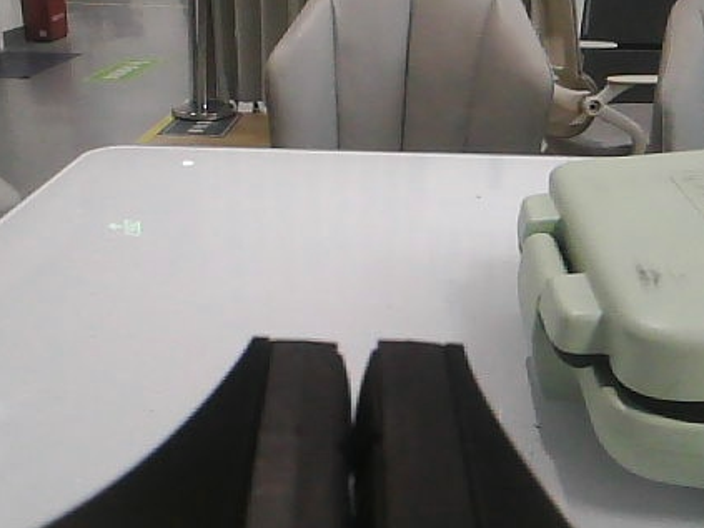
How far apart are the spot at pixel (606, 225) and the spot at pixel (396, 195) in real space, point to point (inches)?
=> I get 14.6 in.
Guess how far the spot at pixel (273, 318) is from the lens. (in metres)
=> I'd say 0.568 m.
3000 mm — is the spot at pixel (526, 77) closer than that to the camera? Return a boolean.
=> True
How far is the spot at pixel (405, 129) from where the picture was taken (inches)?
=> About 60.4 in from the camera.
